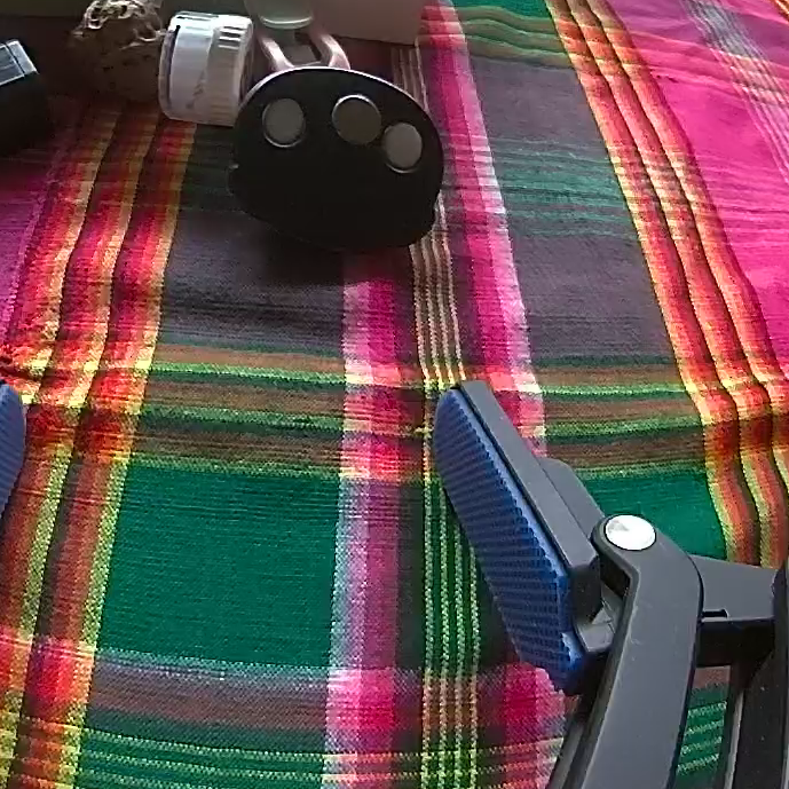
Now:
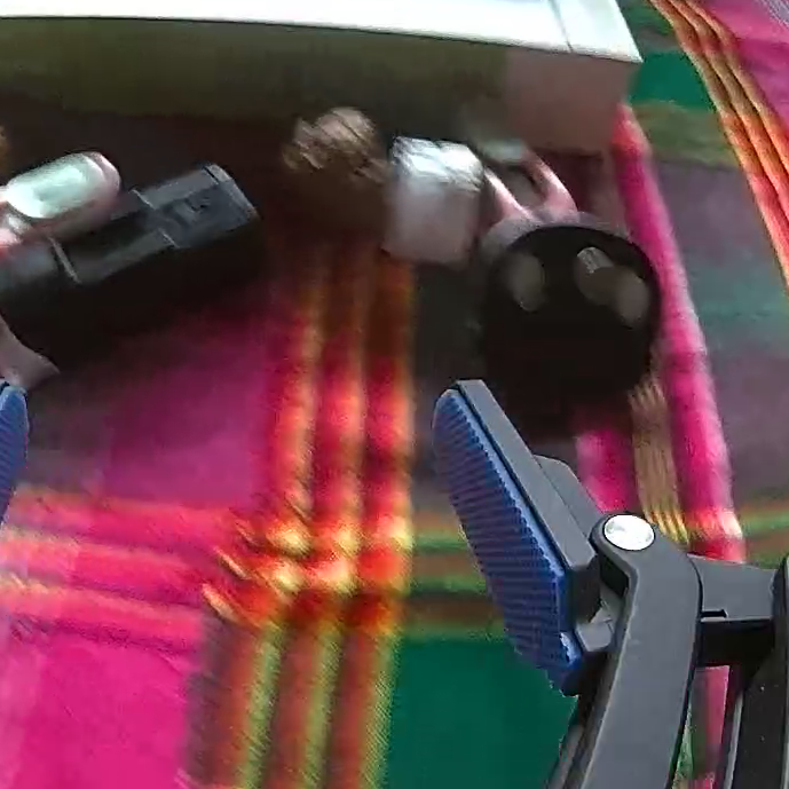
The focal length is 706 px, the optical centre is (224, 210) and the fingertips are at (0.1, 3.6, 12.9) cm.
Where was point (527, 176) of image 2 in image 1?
[309, 44]
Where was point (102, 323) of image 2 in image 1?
out of view
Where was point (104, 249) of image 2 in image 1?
out of view
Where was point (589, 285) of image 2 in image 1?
[348, 127]
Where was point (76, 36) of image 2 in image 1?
out of view
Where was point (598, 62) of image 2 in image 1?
out of view
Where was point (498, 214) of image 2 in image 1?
[267, 71]
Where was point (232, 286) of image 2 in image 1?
[20, 144]
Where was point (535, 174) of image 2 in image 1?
[316, 41]
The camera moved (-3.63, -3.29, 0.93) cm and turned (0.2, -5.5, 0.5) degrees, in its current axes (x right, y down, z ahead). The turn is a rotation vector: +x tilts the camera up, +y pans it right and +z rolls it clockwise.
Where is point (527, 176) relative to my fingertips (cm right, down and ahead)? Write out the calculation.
In image 1: (309, 44)
Lens distortion: too large to triangulate
Depth ~ 15.8 cm
Right of the camera ~ 7.3 cm
Down from the camera ~ -0.8 cm
From the fingertips = (right, down, depth) - fingertips = (7.3, -0.8, 15.8) - (0.1, 3.6, 12.9) = (7.2, -4.4, 2.9) cm
Between the fingers? no
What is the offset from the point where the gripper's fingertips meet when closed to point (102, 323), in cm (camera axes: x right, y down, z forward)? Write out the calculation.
In image 1: out of view, so can't triangulate
Depth ~ 14.7 cm
Right of the camera = (x - centre x) * depth / focal length = (102 - 224) * 14.7 / 706 = -2.5 cm
Down from the camera = (y - centre y) * depth / focal length = (323 - 210) * 14.7 / 706 = 2.4 cm
From the fingertips = (right, down, depth) - fingertips = (-2.5, 2.4, 14.7) - (0.1, 3.6, 12.9) = (-2.6, -1.2, 1.8) cm
Between the fingers? no
